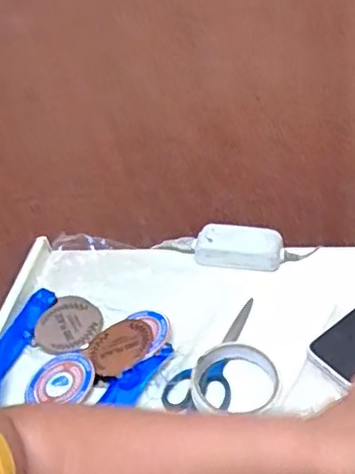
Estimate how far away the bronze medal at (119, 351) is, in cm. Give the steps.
Opposite edges: (92, 365), (150, 325)
Physical span: about 7.4 cm
Span in the image = sqrt((150 - 92)^2 + (365 - 325)^2) = 70 px
Focal length: about 600 px
Distance = focal length * physical span / span in the image = 600 * 7.4 / 70 = 63.4 cm
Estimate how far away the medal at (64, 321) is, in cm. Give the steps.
Opposite edges: (35, 326), (103, 325)
Physical span: about 7.7 cm
Span in the image = sqrt((103 - 35)^2 + (326 - 325)^2) = 68 px
Distance = focal length * physical span / span in the image = 600 * 7.7 / 68 = 67.9 cm
